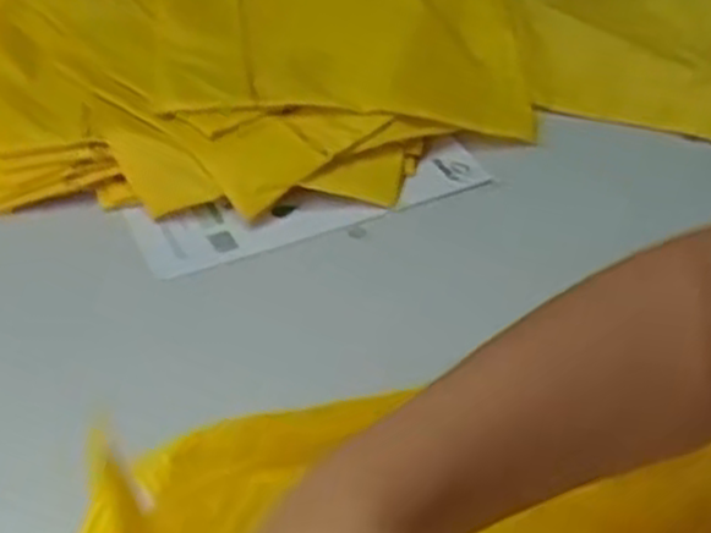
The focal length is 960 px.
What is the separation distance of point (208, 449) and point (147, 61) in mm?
442

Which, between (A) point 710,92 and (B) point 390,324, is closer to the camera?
(B) point 390,324

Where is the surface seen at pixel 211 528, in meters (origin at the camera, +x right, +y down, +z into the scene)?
(-0.078, 0.143, 0.516)

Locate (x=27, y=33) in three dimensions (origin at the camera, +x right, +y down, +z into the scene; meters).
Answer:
(-0.290, -0.204, 0.924)

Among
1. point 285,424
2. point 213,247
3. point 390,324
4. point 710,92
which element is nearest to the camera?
point 285,424

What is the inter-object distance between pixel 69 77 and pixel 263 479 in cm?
44.4

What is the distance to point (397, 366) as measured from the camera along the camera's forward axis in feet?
2.822

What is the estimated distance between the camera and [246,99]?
0.818 metres

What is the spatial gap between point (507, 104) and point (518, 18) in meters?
0.089

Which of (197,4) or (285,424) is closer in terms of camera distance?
(285,424)

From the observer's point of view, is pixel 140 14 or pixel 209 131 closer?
pixel 209 131

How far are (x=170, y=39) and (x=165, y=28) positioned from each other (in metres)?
0.018

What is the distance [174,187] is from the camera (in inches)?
30.91

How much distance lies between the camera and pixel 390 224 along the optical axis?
78.4 cm

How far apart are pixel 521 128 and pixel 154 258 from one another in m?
0.357

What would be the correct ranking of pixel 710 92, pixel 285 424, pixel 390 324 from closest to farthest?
pixel 285 424, pixel 390 324, pixel 710 92

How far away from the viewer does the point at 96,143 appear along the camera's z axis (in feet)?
2.587

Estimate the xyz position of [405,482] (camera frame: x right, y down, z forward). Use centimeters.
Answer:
(1.4, 6.2, 26.8)

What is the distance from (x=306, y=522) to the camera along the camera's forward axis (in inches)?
10.44

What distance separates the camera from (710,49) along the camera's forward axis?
925 millimetres

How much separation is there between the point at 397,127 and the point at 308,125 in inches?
2.93

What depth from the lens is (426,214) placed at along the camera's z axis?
0.802 metres

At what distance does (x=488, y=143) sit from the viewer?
0.848 meters
